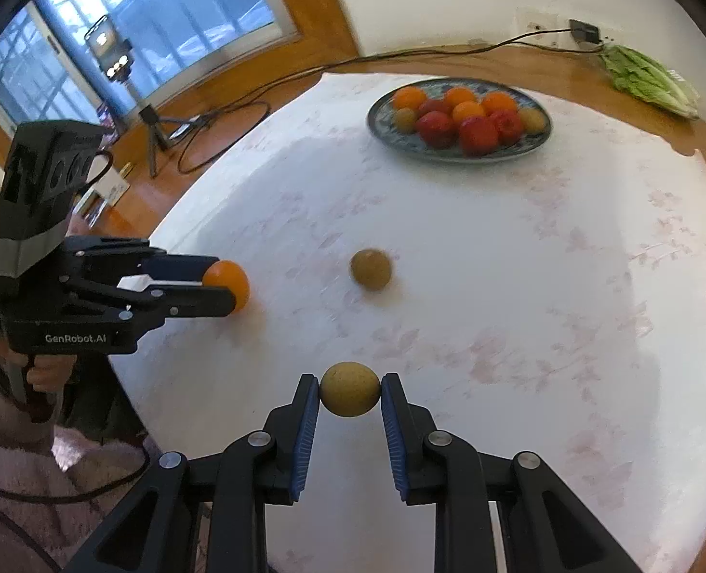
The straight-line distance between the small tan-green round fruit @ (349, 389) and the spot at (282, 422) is 0.033m.
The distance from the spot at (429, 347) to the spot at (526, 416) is 0.063m.
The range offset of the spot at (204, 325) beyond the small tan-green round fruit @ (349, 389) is 0.091m.
